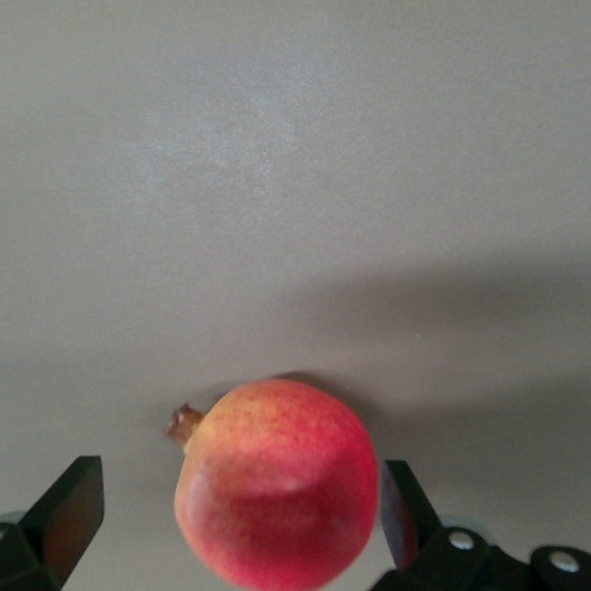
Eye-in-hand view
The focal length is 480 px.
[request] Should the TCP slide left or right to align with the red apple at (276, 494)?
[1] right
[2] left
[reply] [1]
